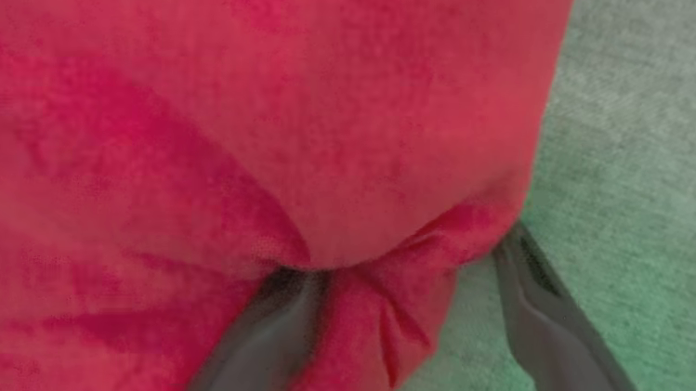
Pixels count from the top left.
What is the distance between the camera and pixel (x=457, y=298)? 9.1 centimetres from the camera.
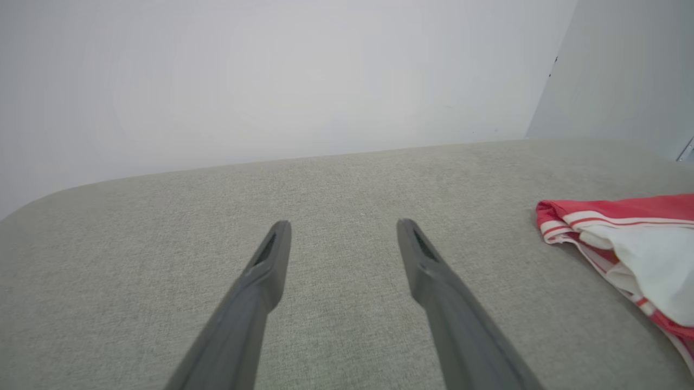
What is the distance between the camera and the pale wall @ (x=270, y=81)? 49.2 centimetres from the camera.
